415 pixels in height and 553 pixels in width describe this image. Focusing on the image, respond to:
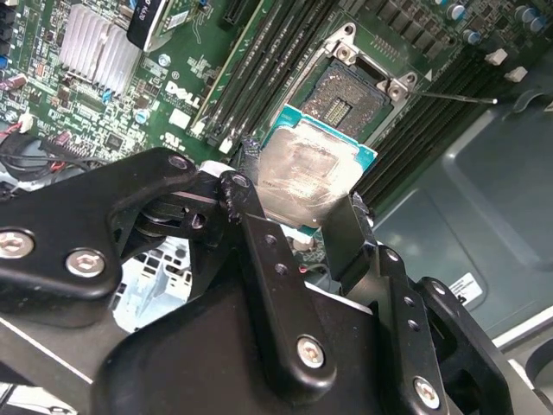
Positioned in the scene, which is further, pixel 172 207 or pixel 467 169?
pixel 467 169

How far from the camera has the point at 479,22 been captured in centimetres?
21.7

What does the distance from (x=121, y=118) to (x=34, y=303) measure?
22.8cm

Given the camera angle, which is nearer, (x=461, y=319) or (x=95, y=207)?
(x=95, y=207)

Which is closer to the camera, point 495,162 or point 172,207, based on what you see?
point 172,207

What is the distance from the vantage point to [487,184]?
0.224 metres

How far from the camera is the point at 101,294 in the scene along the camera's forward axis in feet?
0.197

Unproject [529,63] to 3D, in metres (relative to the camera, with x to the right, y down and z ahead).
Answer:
(0.171, -0.096, 0.227)

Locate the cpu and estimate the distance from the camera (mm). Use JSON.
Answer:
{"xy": [309, 171], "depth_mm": 141}

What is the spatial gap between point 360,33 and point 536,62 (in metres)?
0.120

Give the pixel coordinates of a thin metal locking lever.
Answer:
[458,98]

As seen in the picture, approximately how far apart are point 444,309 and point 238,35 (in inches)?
7.92

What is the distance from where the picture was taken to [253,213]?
10.0 cm

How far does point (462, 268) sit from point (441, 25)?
15.5 centimetres

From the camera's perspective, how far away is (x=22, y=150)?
274 mm

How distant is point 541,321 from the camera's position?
0.504 ft

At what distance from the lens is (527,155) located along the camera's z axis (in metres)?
0.208

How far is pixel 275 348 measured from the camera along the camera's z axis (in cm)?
6.2

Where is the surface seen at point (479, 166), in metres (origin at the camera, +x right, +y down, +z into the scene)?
(0.143, -0.027, 0.237)
